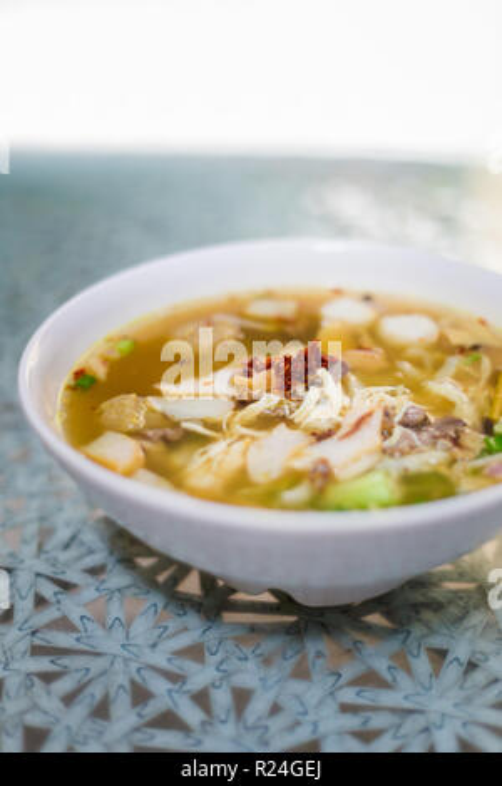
How much distance separates the camera from the white fish cake slice at pixel <116, 452> in mm?
The camera is 395 millimetres from the white fish cake slice at pixel <116, 452>.

